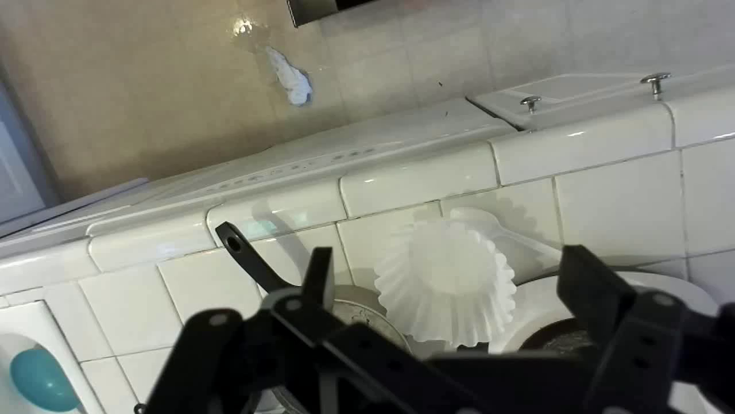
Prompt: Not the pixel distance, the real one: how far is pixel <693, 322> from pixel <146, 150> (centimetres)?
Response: Around 163.3cm.

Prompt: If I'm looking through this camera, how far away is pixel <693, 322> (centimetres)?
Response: The depth is 11.3cm.

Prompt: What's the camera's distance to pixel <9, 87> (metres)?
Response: Around 1.467m.

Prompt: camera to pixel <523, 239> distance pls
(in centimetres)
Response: About 41.9cm.

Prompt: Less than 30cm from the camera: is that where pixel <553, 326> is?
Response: no

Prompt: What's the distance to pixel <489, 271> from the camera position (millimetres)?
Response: Depth: 430mm.

